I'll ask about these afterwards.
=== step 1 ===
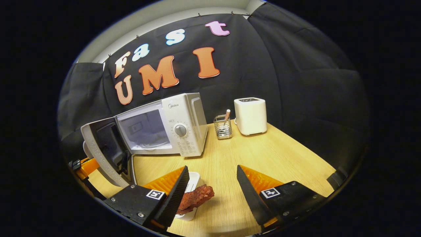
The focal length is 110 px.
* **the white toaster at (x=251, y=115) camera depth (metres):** 0.39
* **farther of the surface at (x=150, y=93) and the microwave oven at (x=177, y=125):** surface at (x=150, y=93)
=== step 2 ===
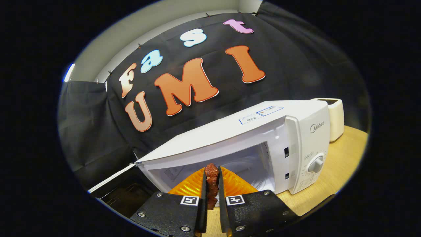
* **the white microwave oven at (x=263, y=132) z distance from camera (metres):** 0.13
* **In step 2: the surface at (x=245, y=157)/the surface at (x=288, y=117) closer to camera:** surface at (x=288, y=117)
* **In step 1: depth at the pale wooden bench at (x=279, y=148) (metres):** 0.28
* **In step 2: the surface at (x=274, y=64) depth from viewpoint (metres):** 0.46
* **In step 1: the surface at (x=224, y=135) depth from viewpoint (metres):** 0.47
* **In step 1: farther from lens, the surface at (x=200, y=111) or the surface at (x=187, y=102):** surface at (x=200, y=111)
